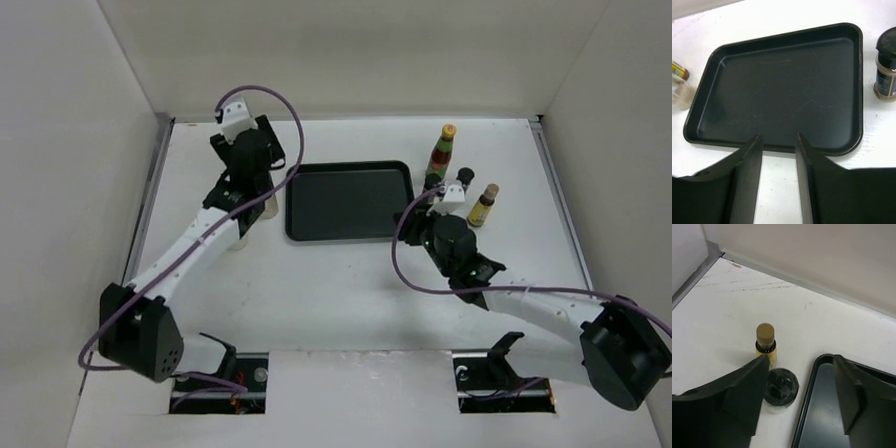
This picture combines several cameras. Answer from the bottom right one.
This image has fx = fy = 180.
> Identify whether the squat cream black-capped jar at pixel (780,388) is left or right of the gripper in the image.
Left, I think.
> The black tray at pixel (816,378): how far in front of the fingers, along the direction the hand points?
I'd say 0.115 meters.
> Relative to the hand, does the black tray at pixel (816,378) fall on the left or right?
right
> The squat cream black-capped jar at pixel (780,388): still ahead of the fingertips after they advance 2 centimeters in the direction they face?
Yep.
